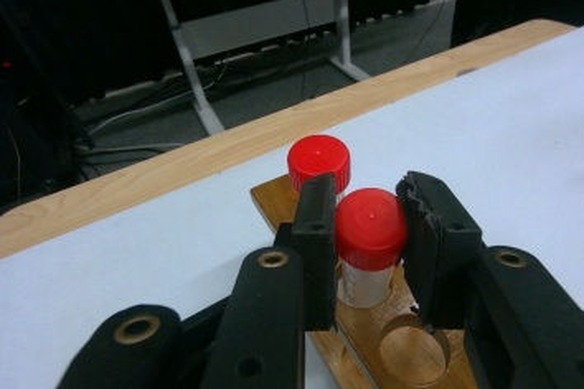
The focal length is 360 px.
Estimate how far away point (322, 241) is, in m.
0.074
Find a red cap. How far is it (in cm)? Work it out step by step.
Pixel: (372, 226)
Edges: (368, 188), (374, 270)
Span in the image = sqrt((374 - 368)^2 + (270 - 188)^2) = 82 px
True span: about 2.1 cm
Depth = focal length * true span / span in the image = 360 * 2.1 / 82 = 9.2 cm
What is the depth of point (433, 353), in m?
0.108
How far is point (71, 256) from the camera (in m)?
0.269
